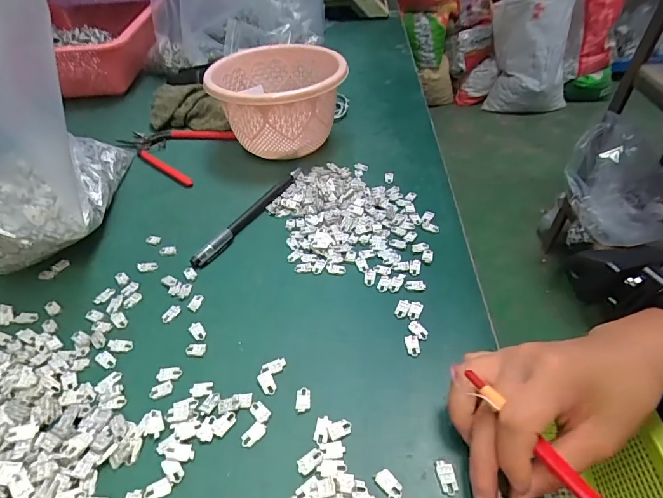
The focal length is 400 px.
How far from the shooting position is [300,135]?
420mm

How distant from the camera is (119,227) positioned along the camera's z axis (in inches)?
14.81

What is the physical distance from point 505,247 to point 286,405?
1.344 metres

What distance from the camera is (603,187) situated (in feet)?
3.307

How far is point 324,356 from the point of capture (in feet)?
0.880

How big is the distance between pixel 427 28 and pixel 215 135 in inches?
74.60

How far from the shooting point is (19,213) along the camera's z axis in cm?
31.3

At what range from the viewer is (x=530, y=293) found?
121.6 centimetres

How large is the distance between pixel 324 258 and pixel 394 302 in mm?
72

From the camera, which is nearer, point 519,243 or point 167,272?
point 167,272

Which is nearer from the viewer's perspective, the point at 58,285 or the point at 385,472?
the point at 385,472

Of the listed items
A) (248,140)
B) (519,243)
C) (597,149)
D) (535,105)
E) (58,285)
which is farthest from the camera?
(535,105)

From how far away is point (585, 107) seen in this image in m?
2.277

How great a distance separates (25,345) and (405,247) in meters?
0.295

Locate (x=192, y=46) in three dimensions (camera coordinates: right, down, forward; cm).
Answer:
(-21.8, -31.8, 62.2)

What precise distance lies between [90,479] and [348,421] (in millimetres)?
145

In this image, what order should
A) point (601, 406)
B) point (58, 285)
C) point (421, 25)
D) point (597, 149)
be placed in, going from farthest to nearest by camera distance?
point (421, 25) > point (597, 149) > point (58, 285) > point (601, 406)

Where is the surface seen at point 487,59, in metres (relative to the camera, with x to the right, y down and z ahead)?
(0.900, -1.095, 2.283)

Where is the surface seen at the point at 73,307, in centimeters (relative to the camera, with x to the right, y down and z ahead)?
(-20.0, 4.5, 30.7)

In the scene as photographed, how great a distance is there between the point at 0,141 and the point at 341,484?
0.989 ft

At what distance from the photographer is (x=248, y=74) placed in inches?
18.74

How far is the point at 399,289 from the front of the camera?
30.4 cm

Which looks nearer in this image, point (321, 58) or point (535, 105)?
point (321, 58)
